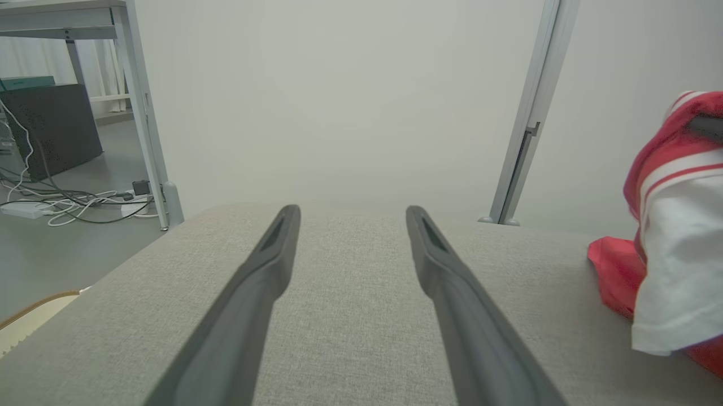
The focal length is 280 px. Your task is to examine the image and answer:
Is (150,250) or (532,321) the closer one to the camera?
(532,321)

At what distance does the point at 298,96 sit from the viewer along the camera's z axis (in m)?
0.697

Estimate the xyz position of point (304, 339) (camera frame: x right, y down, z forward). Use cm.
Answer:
(-4.9, 12.5, 24.1)

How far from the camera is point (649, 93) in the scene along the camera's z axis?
0.578 m

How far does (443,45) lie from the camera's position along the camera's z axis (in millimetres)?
605

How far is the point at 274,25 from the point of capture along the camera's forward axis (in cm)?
63.8

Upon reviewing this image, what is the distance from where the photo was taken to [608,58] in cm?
56.7

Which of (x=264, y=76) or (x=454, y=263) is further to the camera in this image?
(x=264, y=76)

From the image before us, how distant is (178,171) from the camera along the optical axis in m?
0.844

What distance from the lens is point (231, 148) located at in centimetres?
78.2

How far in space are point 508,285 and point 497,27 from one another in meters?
0.551

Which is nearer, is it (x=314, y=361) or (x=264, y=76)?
(x=314, y=361)

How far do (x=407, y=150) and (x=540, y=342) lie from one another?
53.3 cm

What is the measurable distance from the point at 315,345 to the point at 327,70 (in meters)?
0.611

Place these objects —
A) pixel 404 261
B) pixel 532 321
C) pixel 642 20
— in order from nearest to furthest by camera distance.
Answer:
pixel 532 321 < pixel 404 261 < pixel 642 20

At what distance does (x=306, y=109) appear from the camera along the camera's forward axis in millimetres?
707

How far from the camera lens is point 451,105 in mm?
653

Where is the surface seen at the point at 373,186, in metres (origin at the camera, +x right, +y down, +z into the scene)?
(0.035, -0.027, 0.765)

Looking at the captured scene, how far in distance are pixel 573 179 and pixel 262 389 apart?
794 millimetres

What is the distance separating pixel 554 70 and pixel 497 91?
12.5 centimetres

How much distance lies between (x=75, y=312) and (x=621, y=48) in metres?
0.994

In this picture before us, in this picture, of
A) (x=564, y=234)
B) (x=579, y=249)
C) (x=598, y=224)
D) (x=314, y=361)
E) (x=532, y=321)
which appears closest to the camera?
(x=314, y=361)

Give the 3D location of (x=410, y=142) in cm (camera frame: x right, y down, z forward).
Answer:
(12.7, -13.9, 70.1)
